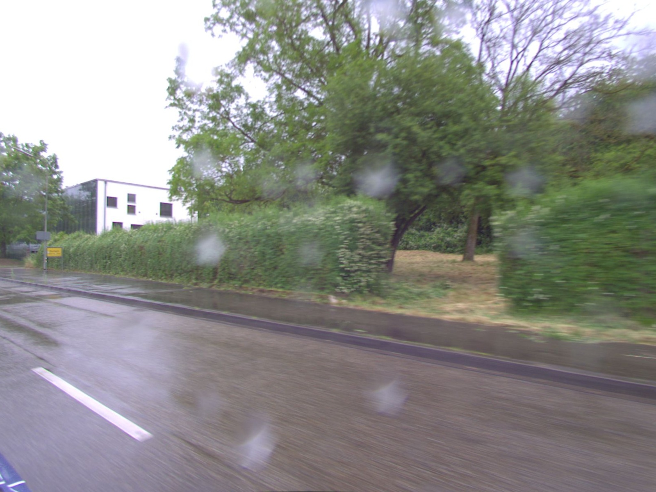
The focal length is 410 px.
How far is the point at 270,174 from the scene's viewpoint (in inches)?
743

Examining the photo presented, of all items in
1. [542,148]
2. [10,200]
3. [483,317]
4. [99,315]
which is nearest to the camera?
[483,317]

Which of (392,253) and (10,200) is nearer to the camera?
(392,253)

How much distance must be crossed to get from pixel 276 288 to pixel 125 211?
4665 centimetres

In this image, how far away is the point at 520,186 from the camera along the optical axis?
13.1 m

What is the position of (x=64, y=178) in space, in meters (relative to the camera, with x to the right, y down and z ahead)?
(-33.70, -8.44, 50.59)

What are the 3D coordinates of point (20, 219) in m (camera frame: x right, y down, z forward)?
(-34.60, -2.95, 44.37)

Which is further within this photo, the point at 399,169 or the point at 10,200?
the point at 10,200

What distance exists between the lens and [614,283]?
698 cm

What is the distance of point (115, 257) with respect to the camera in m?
21.6

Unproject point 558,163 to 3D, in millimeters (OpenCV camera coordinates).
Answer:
(7060, -2448, 12930)

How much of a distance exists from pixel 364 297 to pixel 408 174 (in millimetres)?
4954

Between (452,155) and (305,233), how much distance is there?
5.59 metres

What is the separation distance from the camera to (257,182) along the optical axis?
19258 mm

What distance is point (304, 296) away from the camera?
10958 mm

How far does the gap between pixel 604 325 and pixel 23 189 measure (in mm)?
54660

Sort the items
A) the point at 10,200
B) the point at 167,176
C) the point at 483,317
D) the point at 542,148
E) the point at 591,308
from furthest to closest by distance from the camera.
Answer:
the point at 10,200 → the point at 167,176 → the point at 542,148 → the point at 483,317 → the point at 591,308

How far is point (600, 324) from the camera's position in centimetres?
683

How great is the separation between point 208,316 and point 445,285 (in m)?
8.29

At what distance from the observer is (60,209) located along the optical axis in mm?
50420

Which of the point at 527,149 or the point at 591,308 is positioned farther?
the point at 527,149

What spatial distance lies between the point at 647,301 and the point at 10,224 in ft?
179

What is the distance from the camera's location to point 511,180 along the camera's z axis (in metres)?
14.2
